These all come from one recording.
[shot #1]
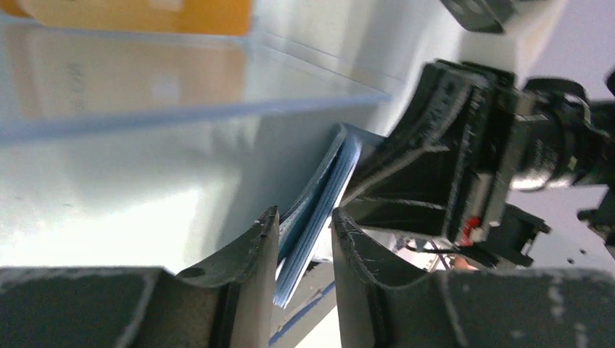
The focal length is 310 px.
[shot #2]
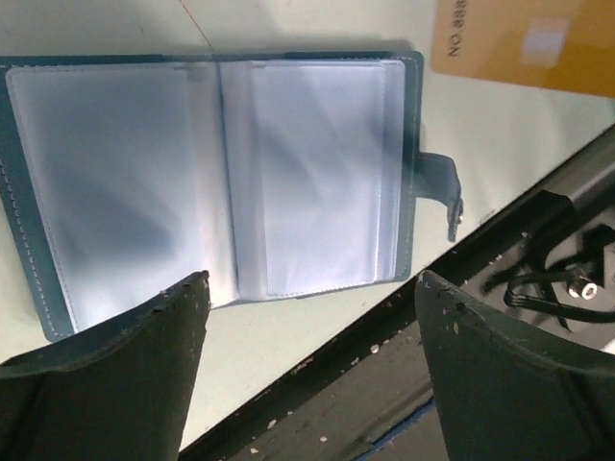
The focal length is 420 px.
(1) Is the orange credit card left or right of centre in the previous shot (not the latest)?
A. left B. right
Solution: A
